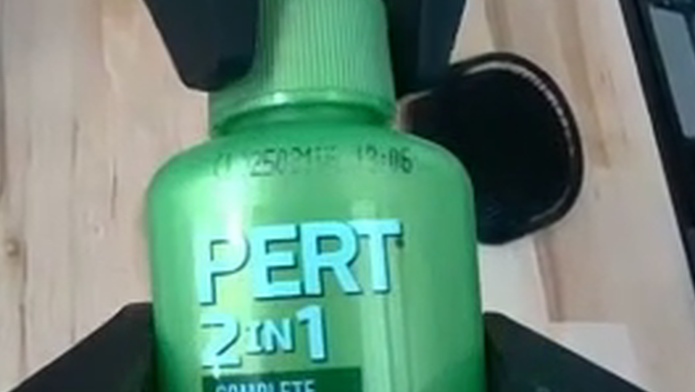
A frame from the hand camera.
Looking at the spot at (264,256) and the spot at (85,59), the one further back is the spot at (85,59).
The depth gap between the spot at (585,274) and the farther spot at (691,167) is 7.0 centimetres.
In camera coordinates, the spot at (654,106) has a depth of 43.1 centimetres.
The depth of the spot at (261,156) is 9.0 centimetres.
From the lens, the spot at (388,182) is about 9.1 centimetres away.
